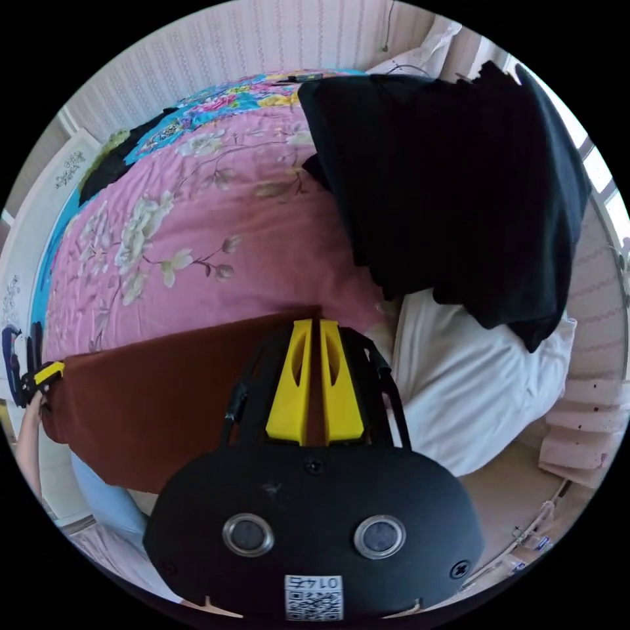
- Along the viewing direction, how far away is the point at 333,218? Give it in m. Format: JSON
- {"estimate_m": 0.248}
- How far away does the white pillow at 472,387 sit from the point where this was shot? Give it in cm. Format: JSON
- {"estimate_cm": 16.0}
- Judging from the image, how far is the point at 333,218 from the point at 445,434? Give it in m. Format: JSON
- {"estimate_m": 0.333}
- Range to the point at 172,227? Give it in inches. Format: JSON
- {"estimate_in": 9.9}
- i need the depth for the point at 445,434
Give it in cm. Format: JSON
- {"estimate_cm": 16.4}
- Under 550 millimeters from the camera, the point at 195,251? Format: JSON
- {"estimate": true}
